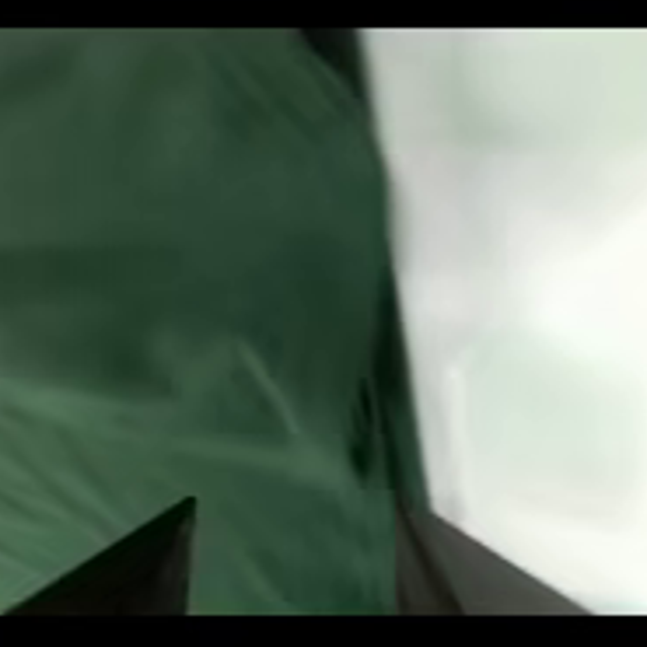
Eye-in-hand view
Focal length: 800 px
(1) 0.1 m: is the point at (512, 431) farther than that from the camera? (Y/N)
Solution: Y.
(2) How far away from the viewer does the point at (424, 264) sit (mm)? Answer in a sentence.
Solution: Seen from the camera, the point at (424, 264) lies at a depth of 195 mm.
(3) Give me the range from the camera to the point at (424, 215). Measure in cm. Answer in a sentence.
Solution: The depth of the point at (424, 215) is 18.7 cm.
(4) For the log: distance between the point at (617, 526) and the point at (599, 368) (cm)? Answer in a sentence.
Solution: The point at (599, 368) lies at a distance from the point at (617, 526) of about 4.9 cm.
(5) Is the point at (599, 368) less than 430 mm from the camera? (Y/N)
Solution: Y.
